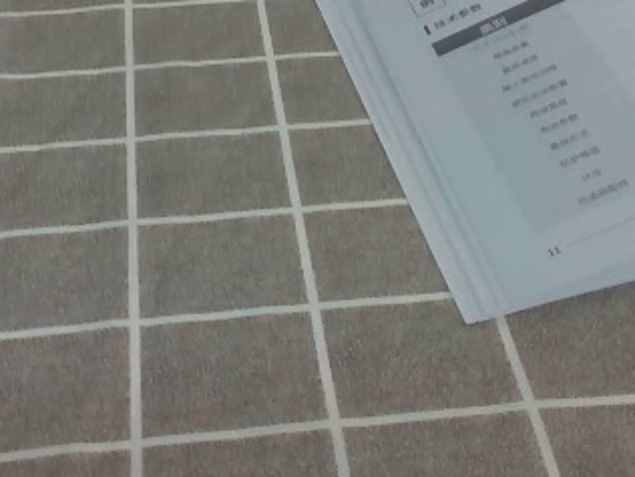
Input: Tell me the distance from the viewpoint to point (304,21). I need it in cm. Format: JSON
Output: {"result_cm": 45.2}
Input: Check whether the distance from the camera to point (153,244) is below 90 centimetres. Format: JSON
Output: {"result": true}
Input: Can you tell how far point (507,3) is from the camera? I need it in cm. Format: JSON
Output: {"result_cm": 42.7}
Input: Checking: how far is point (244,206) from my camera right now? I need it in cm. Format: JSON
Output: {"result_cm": 37.8}
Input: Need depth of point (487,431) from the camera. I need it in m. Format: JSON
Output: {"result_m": 0.319}
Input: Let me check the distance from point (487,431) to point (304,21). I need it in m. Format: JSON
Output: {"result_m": 0.193}
